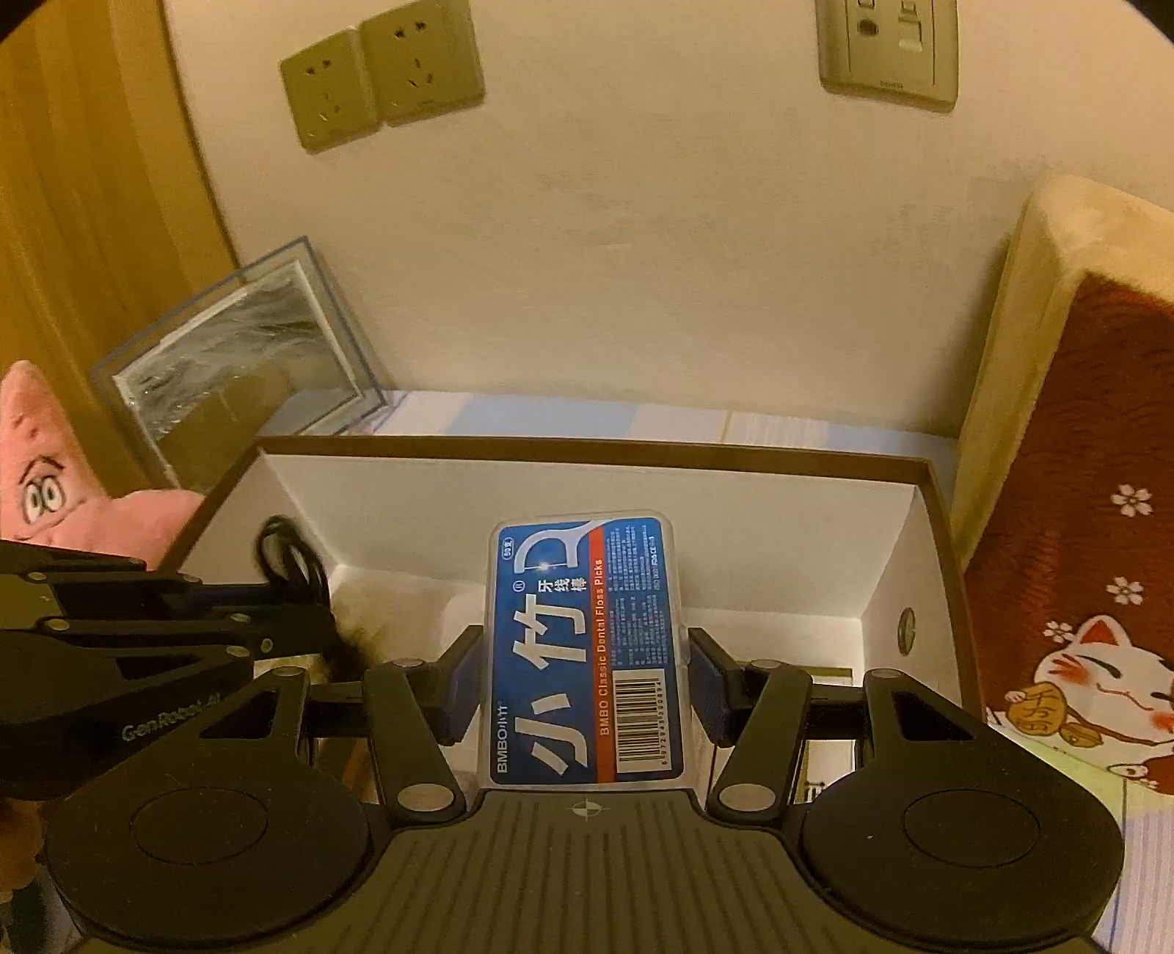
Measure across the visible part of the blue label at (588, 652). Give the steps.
Physical span ≈ 4.2 cm
Opposite edges: (492, 658), (675, 647)
Apparent span = sqrt((675 - 492)^2 + (658 - 647)^2) = 183 px
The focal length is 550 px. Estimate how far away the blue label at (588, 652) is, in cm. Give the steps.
Distance = focal length * physical span / apparent span = 550 * 4.2 / 183 = 12.6 cm
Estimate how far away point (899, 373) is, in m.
0.339
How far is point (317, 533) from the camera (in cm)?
32.3
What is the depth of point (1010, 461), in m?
0.143
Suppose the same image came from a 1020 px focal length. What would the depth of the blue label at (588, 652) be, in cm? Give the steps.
Distance = focal length * physical span / apparent span = 1020 * 4.2 / 183 = 23.4 cm
